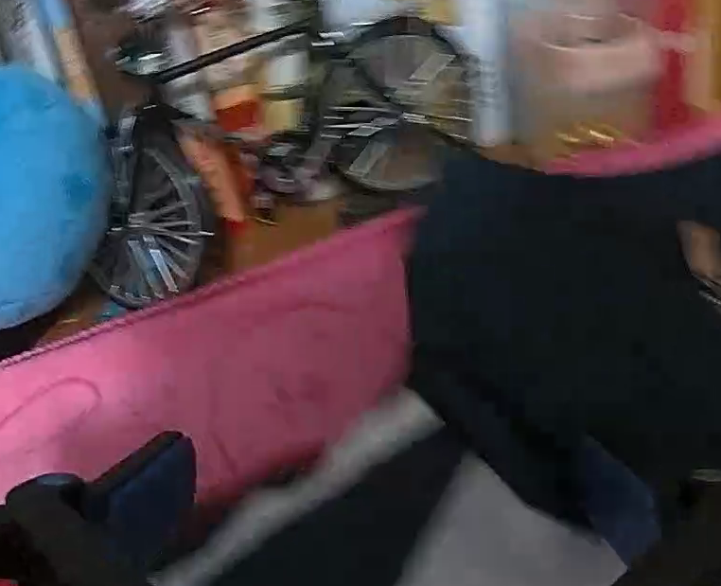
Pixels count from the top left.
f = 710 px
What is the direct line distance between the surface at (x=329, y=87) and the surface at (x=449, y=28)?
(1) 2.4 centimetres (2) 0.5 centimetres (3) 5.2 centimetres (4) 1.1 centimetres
(3)
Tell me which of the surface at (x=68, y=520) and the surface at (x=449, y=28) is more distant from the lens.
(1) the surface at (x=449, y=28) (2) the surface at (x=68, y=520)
(1)
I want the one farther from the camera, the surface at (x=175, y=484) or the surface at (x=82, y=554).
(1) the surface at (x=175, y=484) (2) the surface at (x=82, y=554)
(1)
